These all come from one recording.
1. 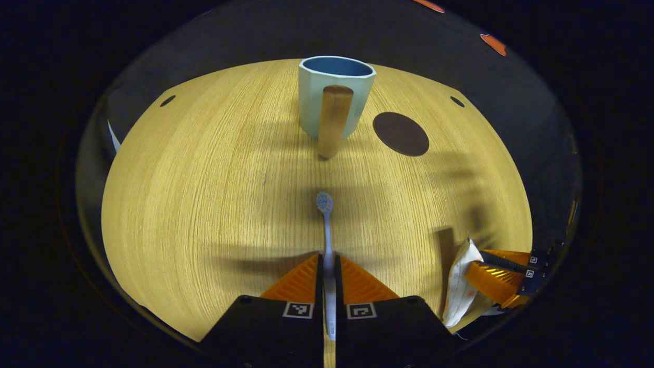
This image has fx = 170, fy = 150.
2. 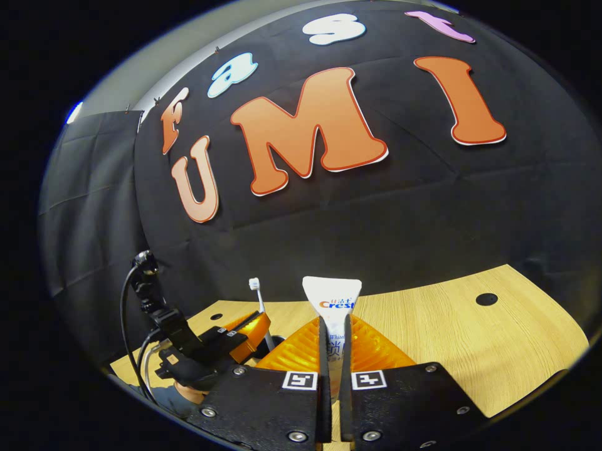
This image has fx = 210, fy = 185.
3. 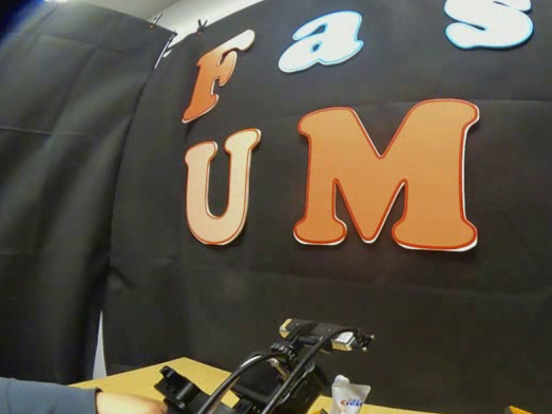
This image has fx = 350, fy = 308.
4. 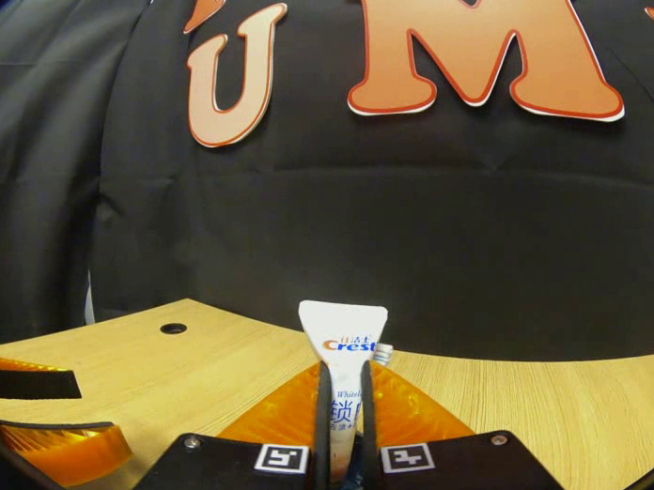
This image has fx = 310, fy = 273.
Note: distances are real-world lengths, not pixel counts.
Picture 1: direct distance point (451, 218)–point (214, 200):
311 mm.
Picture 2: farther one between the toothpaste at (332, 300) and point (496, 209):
Point (496, 209).
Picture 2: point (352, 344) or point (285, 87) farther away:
Point (285, 87).
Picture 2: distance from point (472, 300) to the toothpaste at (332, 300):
393 mm.
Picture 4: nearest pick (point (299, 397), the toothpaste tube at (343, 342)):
Point (299, 397).
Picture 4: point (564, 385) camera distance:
260 mm.
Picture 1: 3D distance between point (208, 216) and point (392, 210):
215 mm.
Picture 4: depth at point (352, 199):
404 mm.
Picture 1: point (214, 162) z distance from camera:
189 mm.
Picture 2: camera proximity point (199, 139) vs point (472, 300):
Point (472, 300).
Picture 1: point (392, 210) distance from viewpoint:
180 mm.
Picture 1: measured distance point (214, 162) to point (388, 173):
233 mm.
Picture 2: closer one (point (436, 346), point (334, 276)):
Point (436, 346).
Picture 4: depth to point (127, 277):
665 mm.
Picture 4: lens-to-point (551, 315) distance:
299 mm.
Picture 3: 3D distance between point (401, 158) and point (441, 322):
339 mm.
